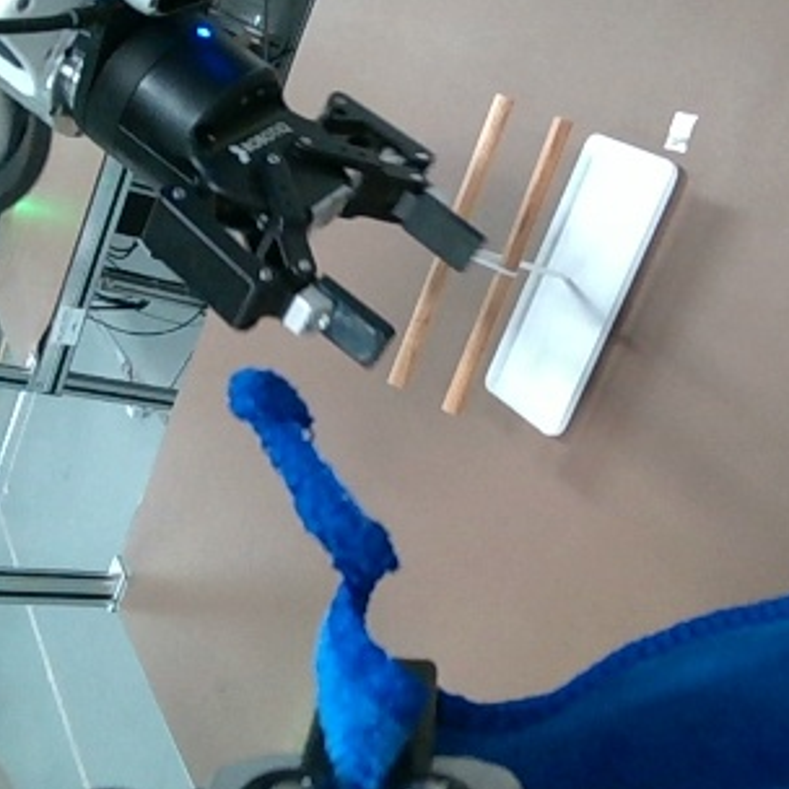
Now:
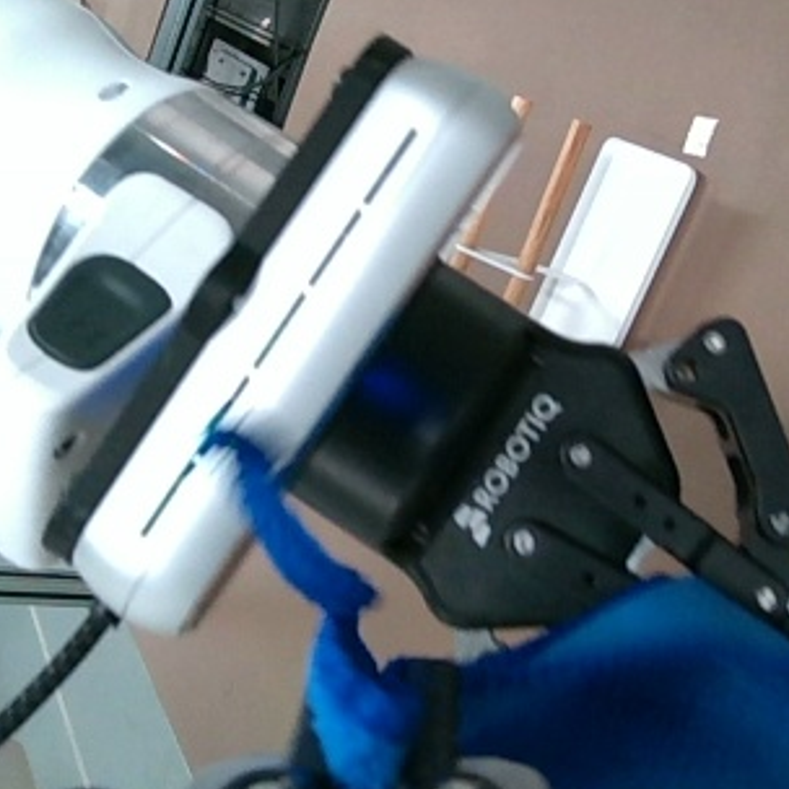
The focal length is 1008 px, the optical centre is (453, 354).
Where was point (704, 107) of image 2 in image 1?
[685, 103]
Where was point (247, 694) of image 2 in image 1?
[240, 692]
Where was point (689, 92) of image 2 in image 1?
[669, 87]
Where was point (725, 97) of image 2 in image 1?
[705, 92]
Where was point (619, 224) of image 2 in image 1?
[601, 220]
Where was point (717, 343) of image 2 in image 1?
moved
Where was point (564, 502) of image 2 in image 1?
moved
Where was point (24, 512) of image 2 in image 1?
moved
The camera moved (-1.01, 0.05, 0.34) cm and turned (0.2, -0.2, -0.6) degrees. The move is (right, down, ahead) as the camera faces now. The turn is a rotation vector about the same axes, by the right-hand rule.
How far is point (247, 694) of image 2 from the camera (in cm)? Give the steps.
Same point in image 1: (240, 692)
Lens distortion: small
Corrected for the turn = (240, 692) rotated by (-0.2, 0.2, 0.6) degrees = (240, 693)
Parallax in x = 240 - 247 = -7 px, too small to triangulate
Estimated depth ≈ 116.1 cm
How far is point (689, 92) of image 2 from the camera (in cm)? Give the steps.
Same point in image 1: (669, 87)
Lens distortion: small
Corrected for the turn = (669, 87) rotated by (-0.2, 0.2, 0.6) degrees = (675, 93)
Parallax in x = 675 - 689 = -14 px
Pixels from centre = 675 - 453 = 222 px
Depth = (focal length · move right - pixels from centre · move ahead) / parallax = (1008 · (-1.01) - 222 · 0.34) / (-14) = (-1018.08 - 75.48) / (-14) = -1093.56 / (-14) = 78.1 cm
